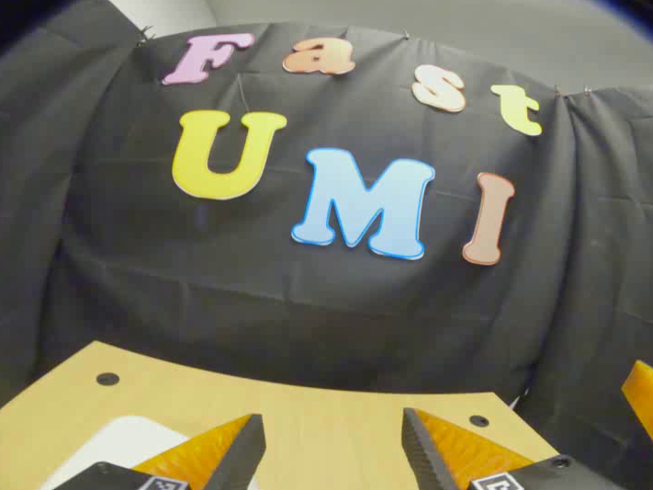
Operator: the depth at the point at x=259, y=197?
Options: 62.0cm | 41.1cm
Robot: 62.0cm
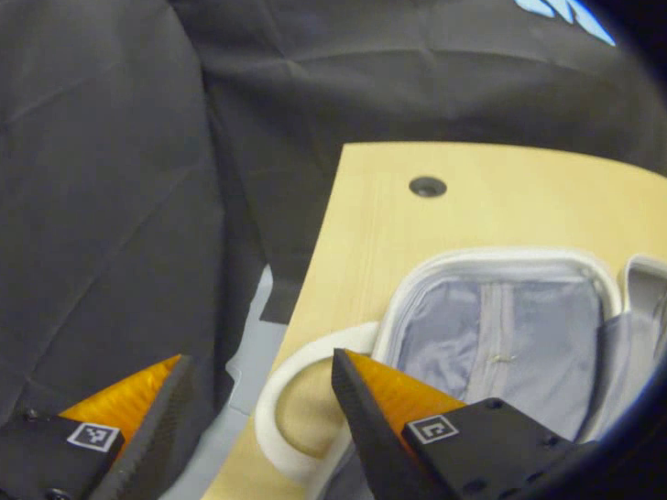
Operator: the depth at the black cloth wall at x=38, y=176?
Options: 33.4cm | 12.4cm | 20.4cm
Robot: 33.4cm
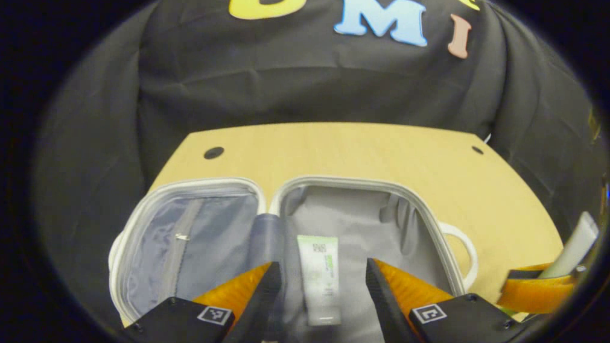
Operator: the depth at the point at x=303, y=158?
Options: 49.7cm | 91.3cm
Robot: 49.7cm
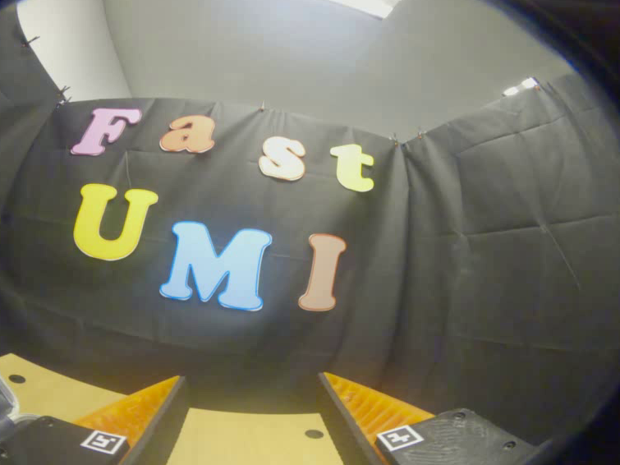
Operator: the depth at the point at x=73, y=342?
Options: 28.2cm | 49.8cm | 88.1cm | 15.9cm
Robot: 49.8cm
